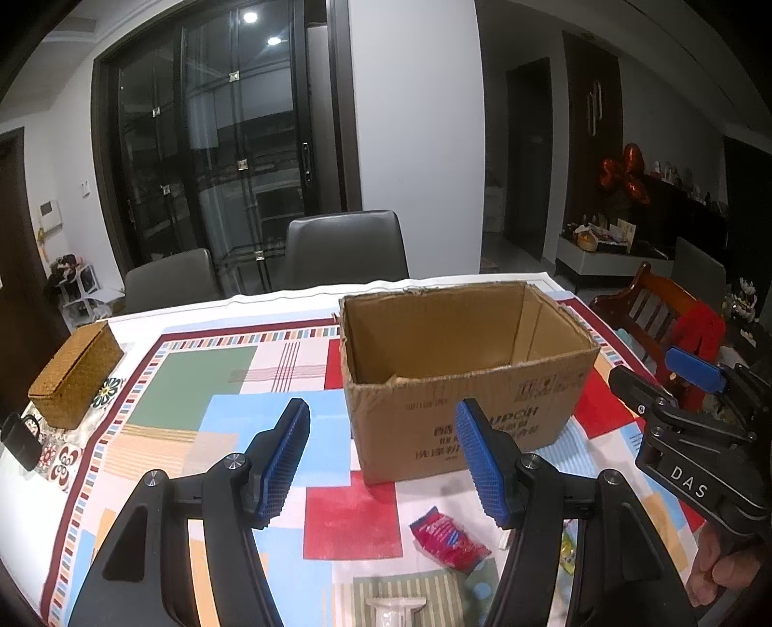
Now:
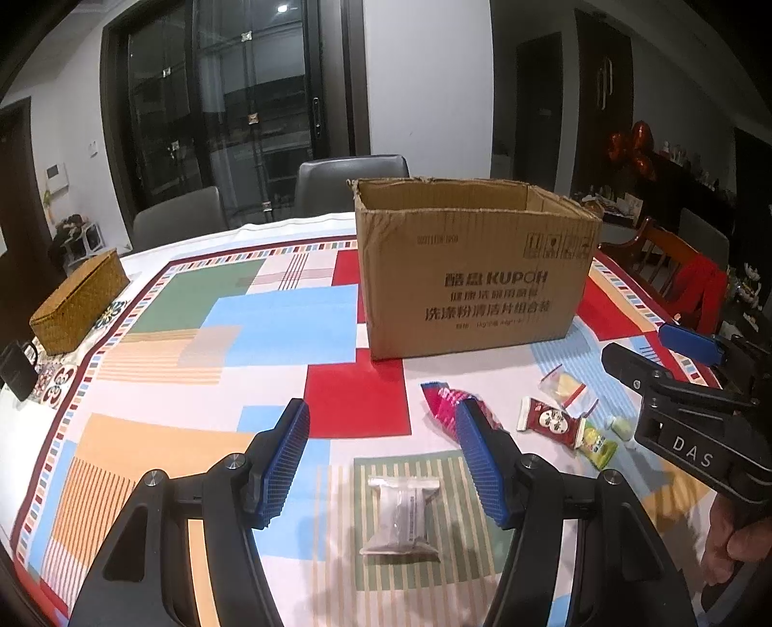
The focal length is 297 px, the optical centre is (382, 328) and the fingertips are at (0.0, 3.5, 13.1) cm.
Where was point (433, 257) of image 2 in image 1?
[422, 417]
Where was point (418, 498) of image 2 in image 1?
[407, 616]
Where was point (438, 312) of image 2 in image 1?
[427, 453]
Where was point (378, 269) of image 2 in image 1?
[367, 429]
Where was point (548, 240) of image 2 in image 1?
[541, 383]
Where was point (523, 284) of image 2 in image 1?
[513, 420]
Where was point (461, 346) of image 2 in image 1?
[450, 468]
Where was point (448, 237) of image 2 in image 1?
[437, 401]
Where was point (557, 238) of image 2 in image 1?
[550, 379]
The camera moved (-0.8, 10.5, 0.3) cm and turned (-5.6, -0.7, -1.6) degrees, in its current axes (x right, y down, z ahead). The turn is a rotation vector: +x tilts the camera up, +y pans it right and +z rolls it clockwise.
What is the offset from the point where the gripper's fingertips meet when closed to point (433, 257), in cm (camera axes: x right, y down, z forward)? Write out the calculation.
Match in image 1: (422, 417)
Lens distortion: small
With the camera's turn undone = (422, 417) rotated by (5.6, 0.7, 1.6) degrees = (423, 387)
Disparity in y = 387 - 257 = 130 px
Pixels from centre = 387 - 328 = 59 px
Depth = (focal length · move down - pixels from centre · move ahead) / disparity = (297 · 10.5 - 59 · 0.3) / 130 = (3118.5 - 17.7) / 130 = 3100.8 / 130 = 23.9 cm
Right of the camera ≈ 4.2 cm
Down from the camera ≈ -5.8 cm
Offset = (right, down, depth) - fingertips = (4.2, -5.8, 23.9) - (0.0, 3.5, 13.1) = (4.2, -9.3, 10.8) cm
Between the fingers? no
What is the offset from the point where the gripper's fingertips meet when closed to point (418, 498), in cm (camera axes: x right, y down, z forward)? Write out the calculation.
Match in image 1: (407, 616)
Lens distortion: too large to triangulate
Depth by eye ≈ 17.1 cm
Right of the camera ≈ 2.3 cm
Down from the camera ≈ 11.2 cm
Offset = (right, down, depth) - fingertips = (2.3, 11.2, 17.1) - (0.0, 3.5, 13.1) = (2.3, 7.7, 4.0) cm
Between the fingers? no
